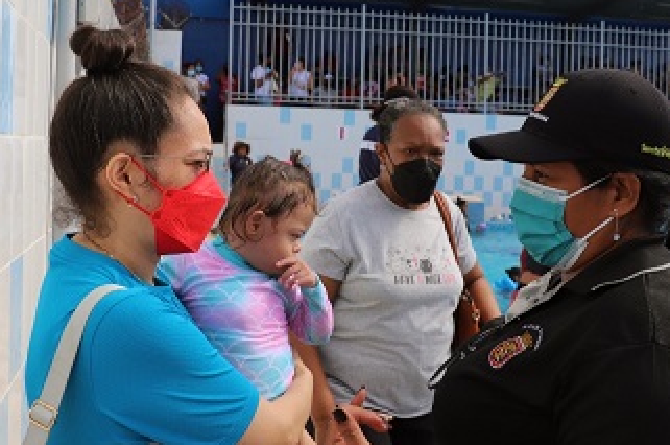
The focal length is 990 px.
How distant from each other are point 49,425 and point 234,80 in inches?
705

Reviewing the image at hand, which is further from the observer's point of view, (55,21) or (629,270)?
(55,21)

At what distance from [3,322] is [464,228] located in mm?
1689

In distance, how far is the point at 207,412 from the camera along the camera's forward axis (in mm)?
1543

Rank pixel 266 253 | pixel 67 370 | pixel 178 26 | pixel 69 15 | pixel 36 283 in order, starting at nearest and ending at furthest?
pixel 67 370, pixel 266 253, pixel 36 283, pixel 69 15, pixel 178 26

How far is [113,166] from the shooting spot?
169 centimetres

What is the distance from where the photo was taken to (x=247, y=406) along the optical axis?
159 centimetres

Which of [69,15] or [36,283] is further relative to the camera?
[69,15]

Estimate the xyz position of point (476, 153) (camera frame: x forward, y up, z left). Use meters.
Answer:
(1.95, 0.14, -0.28)

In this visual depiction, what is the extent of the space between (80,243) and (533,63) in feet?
61.9

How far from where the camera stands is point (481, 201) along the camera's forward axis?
16.5 m

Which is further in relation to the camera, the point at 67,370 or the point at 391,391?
the point at 391,391

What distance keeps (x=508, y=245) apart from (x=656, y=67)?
21.7ft

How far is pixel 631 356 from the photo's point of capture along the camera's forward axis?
60.1 inches

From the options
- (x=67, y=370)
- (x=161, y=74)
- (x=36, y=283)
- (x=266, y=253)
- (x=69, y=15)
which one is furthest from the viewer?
(x=69, y=15)

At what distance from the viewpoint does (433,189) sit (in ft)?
11.2

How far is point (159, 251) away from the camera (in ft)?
5.86

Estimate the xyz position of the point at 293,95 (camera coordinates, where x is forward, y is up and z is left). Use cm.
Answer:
(1770, 230, 75)

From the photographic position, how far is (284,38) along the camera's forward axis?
1809cm

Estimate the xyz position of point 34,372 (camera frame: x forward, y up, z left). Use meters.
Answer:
(1.62, -0.24, 0.48)

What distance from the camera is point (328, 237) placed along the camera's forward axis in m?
3.28

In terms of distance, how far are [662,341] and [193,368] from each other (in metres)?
0.73

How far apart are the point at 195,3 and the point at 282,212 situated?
800 inches
